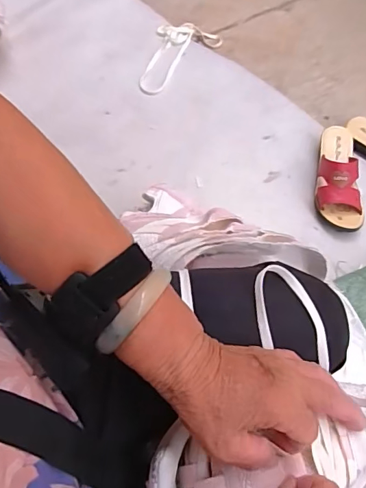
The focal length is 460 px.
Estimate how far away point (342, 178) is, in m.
0.83
